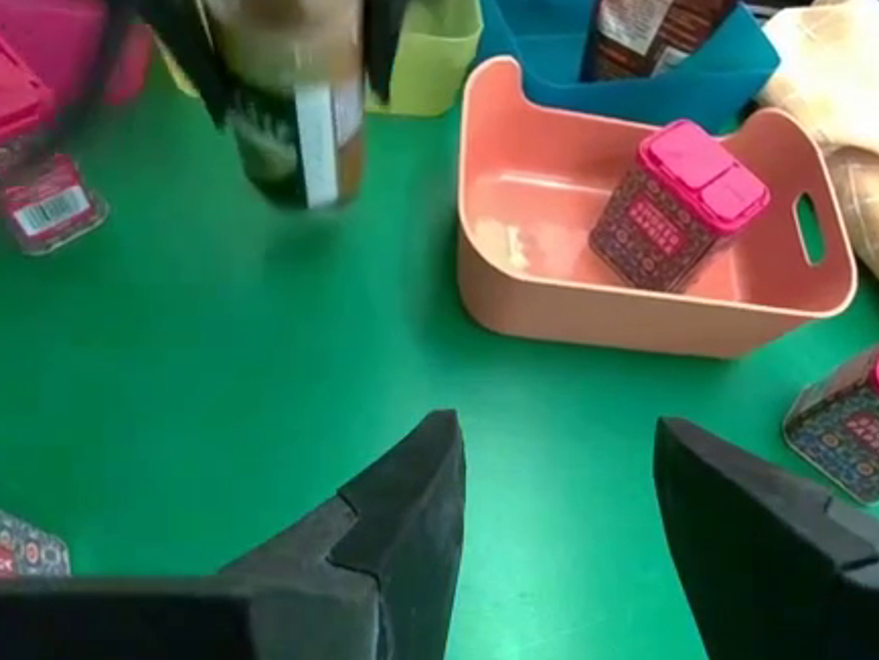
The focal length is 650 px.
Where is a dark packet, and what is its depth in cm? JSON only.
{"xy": [661, 11], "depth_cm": 41.0}
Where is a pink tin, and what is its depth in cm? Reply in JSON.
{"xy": [687, 199], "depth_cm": 32.8}
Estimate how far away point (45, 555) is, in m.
0.248
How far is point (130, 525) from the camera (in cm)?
27.8
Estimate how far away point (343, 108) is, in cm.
27.2
